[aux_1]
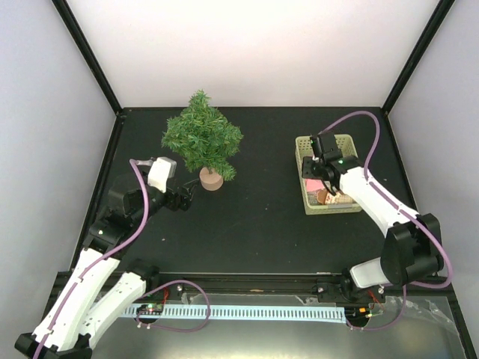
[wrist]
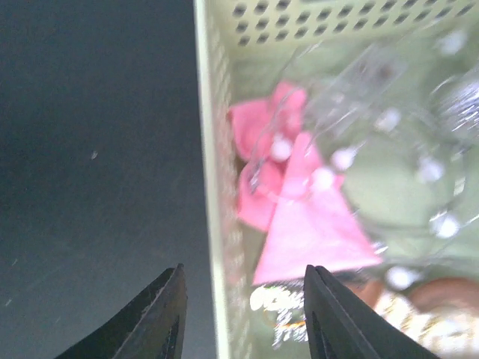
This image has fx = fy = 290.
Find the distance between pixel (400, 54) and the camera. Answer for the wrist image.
I'd estimate 23 centimetres.
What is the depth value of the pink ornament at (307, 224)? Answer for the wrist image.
21 centimetres, roughly.
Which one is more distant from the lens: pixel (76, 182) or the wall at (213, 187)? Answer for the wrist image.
I'd go with pixel (76, 182).
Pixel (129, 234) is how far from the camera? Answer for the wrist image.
24 centimetres, roughly.
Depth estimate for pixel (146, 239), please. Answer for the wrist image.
24 centimetres or so.
